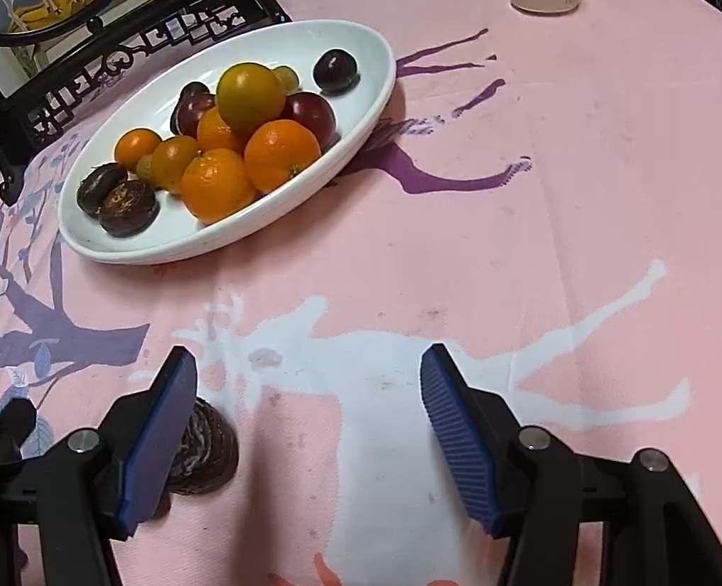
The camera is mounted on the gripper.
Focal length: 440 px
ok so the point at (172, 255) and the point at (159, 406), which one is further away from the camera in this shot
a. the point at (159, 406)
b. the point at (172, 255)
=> b
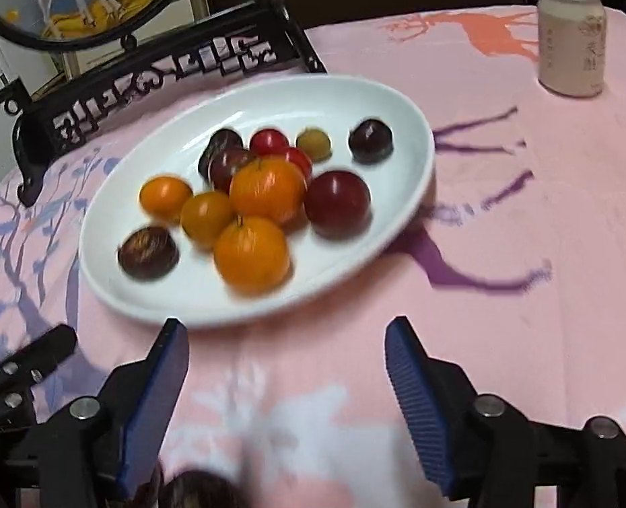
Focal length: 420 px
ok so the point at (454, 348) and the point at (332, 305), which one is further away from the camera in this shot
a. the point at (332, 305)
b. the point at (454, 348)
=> a
